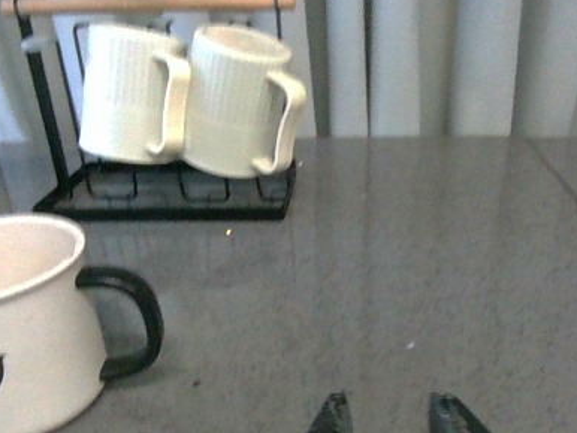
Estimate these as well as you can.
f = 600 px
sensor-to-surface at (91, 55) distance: 46.3cm
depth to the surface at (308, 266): 42.6cm
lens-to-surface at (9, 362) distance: 26.2cm
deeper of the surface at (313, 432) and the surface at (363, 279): the surface at (363, 279)
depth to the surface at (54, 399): 28.3cm
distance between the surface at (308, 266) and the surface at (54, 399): 19.8cm
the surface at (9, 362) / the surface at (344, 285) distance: 21.2cm
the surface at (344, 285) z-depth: 40.0cm
